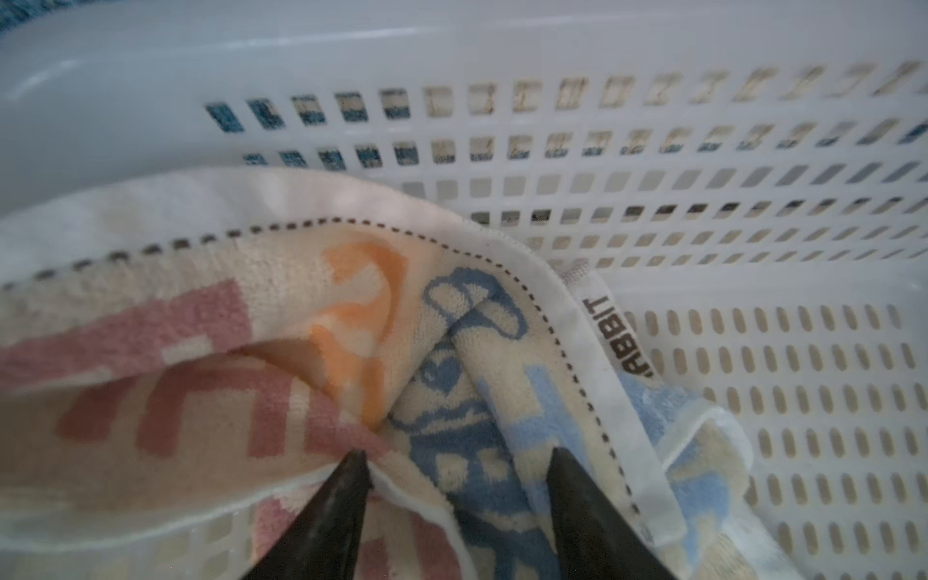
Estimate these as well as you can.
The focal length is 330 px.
Is the white basket at [753, 361] to the gripper's left or to its right? -> right
In the direction the fingers point, how far is the white basket at [753, 361] ahead of the jaws? Round it. Don't use digits. -> two inches
